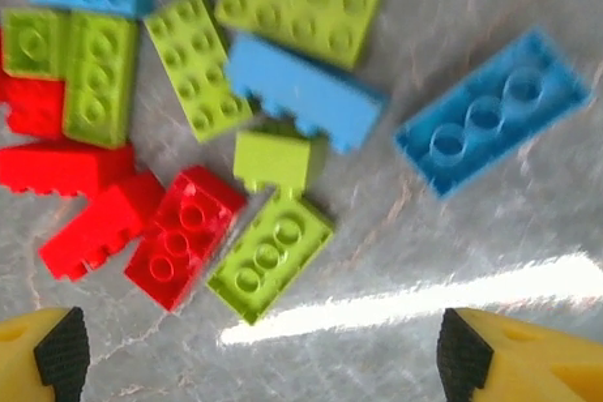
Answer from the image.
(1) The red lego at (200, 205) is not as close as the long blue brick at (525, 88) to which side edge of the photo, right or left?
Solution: right
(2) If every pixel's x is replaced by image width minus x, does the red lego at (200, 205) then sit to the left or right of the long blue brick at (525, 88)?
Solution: right
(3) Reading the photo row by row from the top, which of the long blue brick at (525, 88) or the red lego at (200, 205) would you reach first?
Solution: the long blue brick
